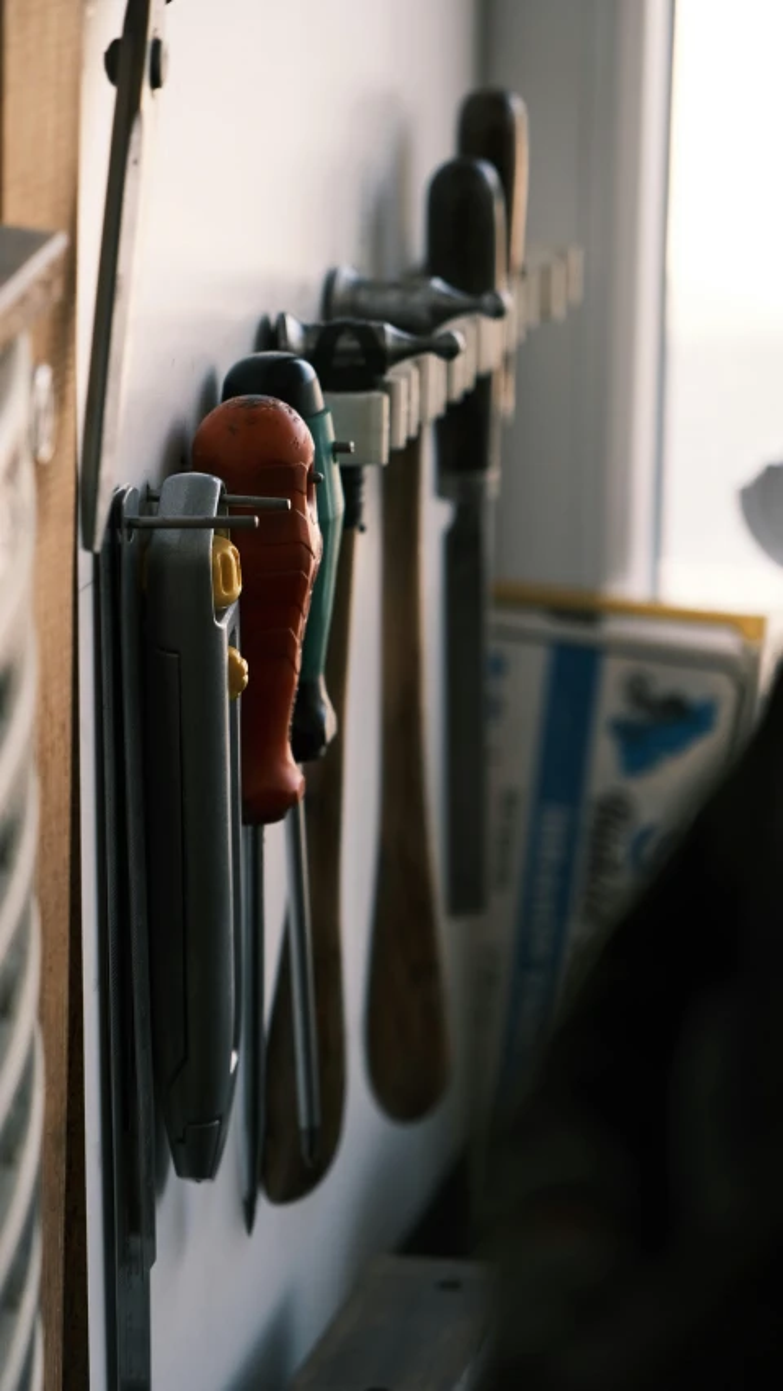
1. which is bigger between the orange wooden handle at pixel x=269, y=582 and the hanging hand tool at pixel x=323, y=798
the hanging hand tool
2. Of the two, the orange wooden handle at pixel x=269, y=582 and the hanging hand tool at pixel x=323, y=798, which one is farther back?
the hanging hand tool
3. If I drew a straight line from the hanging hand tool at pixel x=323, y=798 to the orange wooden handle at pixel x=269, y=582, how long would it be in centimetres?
roughly 15.8 cm
